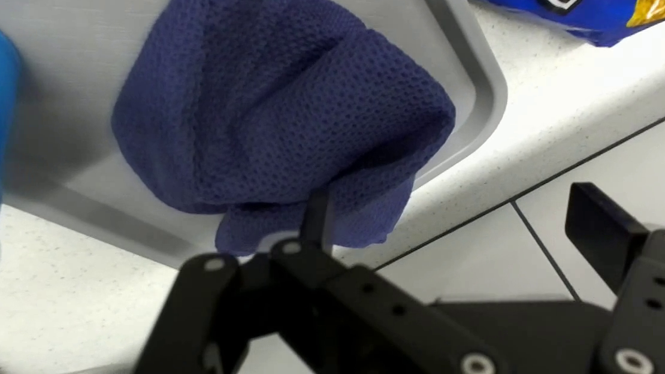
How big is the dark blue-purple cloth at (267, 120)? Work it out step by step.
True size ≈ 19.8 cm
Opposite edges: (143, 46), (405, 203)
Size in pixels = √((405 − 143)² + (203 − 46)²) = 305 px
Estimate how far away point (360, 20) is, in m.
0.275
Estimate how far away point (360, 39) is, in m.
0.231
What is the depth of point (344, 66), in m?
0.231
